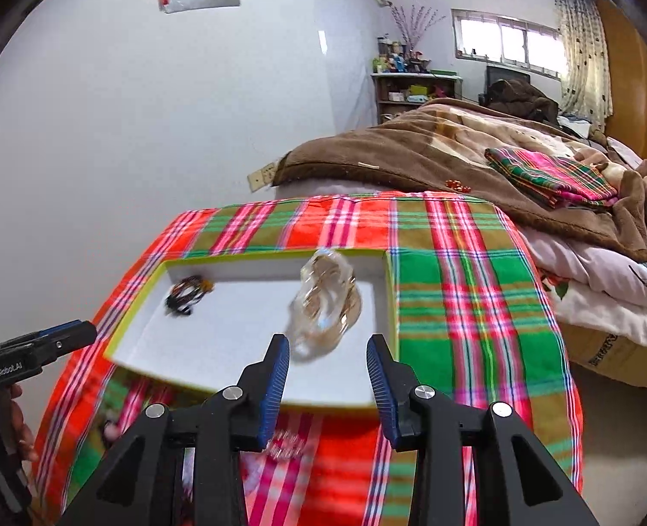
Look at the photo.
Estimate, in the real 3D scene, the distance from the brown blanket located at (414, 160) to the surface at (498, 291). I need it in centimetres. Reply in plain English.
From the brown blanket located at (414, 160) to the surface at (498, 291) it is 37.0 cm.
Which of the brown blanket located at (414, 160) and the surface at (498, 291) is at the greater distance from the camera? Reply in plain English.
Looking at the brown blanket located at (414, 160) and the surface at (498, 291), the one further back is the brown blanket located at (414, 160).
What's the z-distance of the surface at (394, 169) from the camera (centimetres)? Reply in plain English.
The camera sees the surface at (394, 169) at a depth of 46.1 cm.
Say the depth of the surface at (379, 180). I need it in centimetres. Reply in plain English.
The depth of the surface at (379, 180) is 44.5 cm.
What is the depth value of the surface at (346, 433) (centimetres)? Reply in plain English.
The depth at the surface at (346, 433) is 15.6 cm.
Is the separation between the surface at (345, 86) and the camera under 71 cm? Yes or no?
no
Distance, the surface at (247, 116) to the surface at (379, 180) (centimetres)? Reply in plain English.
In the real scene, the surface at (247, 116) and the surface at (379, 180) are separated by 92.7 cm, point to point.
From where this photo was taken, how far away is the surface at (504, 336) (centimetres)? Reply in plain English.
In camera coordinates, the surface at (504, 336) has a depth of 18.3 cm.
